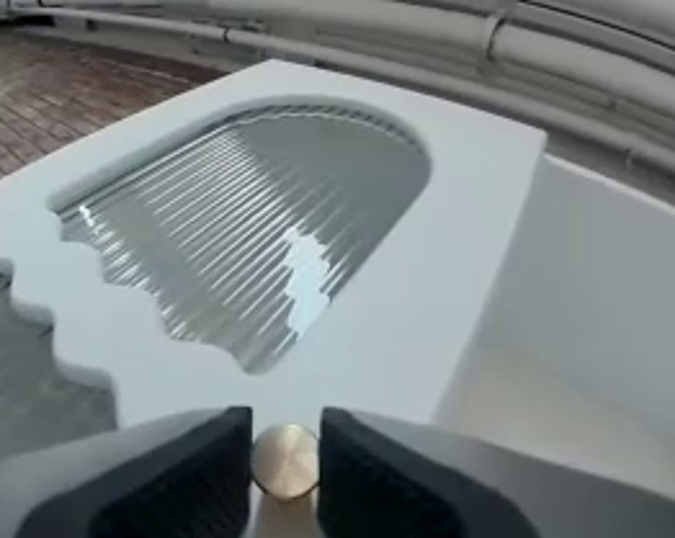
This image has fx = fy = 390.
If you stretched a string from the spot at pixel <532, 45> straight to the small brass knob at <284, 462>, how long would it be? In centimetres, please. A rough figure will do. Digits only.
92
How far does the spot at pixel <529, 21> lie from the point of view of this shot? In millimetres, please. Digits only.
914
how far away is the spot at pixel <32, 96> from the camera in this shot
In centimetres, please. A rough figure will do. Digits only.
106
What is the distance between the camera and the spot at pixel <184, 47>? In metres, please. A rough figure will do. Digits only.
1.31
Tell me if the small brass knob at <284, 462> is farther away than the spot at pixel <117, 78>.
No
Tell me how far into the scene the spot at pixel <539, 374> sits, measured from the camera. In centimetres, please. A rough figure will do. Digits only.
42
